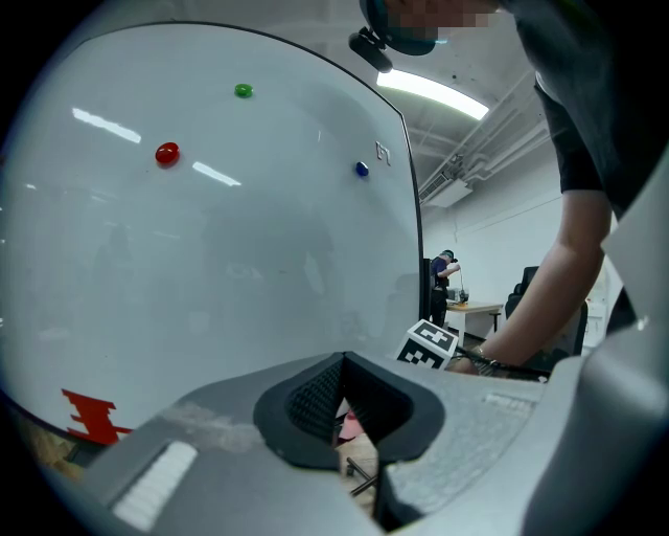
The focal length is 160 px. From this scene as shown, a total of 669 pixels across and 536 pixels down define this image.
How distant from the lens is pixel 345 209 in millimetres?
263

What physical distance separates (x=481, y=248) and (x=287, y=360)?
3366mm

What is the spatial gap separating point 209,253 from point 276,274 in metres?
0.083

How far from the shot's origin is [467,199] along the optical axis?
7.780 ft

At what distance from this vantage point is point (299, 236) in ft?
0.700

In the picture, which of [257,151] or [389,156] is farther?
[389,156]

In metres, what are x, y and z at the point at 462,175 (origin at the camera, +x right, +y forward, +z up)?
(2.058, 1.947, 1.574)

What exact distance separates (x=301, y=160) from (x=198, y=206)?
163 mm

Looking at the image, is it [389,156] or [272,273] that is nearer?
[272,273]

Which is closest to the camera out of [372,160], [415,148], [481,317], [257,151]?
[257,151]

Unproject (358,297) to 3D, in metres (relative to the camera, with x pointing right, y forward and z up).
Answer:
(0.037, 0.270, -0.045)

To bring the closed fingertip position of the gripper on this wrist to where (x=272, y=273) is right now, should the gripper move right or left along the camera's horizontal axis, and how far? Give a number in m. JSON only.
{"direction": "left", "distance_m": 0.088}

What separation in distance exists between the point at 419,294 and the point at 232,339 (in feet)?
1.389

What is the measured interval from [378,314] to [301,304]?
0.163 m

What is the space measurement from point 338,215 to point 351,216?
0.030m

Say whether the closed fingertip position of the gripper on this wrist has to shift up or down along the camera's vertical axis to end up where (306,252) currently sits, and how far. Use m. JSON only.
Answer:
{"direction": "up", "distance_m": 0.080}

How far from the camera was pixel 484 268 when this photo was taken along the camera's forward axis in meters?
2.170

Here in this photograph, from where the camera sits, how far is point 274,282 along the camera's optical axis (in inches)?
7.55

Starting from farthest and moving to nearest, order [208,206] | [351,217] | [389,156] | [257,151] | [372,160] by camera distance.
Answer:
[389,156] → [372,160] → [351,217] → [257,151] → [208,206]

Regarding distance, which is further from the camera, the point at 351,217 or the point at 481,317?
the point at 481,317

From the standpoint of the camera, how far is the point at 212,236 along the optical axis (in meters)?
0.152

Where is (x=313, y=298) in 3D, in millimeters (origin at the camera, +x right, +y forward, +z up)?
(-33, 221, -39)

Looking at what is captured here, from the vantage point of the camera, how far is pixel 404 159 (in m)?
0.406

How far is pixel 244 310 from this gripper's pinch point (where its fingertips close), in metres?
0.131

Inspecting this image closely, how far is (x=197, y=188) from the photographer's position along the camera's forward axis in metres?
0.139

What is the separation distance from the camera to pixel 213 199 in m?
0.151

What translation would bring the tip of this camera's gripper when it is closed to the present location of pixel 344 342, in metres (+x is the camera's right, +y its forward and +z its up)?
(0.005, 0.139, -0.064)
